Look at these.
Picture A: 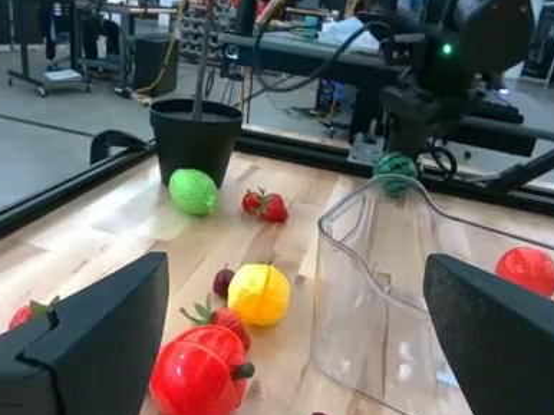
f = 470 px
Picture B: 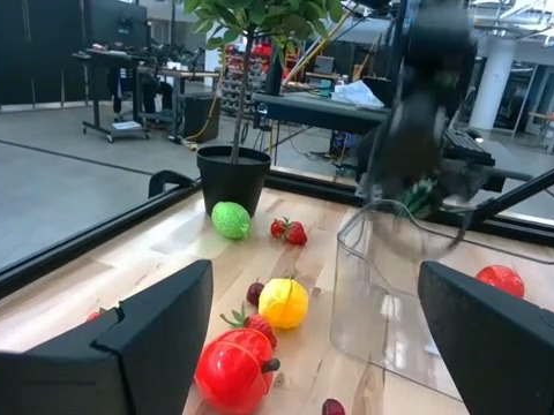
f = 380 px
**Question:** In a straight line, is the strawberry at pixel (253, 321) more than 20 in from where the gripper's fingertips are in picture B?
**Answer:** No.

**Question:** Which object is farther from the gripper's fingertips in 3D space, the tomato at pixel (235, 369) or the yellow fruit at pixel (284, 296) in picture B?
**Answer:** yellow fruit

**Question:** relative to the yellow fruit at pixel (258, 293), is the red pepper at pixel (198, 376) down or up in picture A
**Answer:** down

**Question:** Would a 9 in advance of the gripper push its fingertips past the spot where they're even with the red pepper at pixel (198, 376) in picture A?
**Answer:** Yes.

